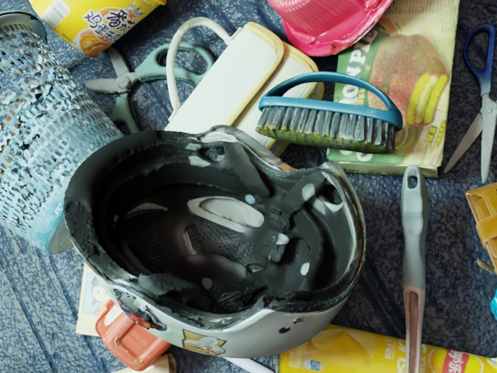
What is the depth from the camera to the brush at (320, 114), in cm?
64.6
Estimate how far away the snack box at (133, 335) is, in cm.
72.3
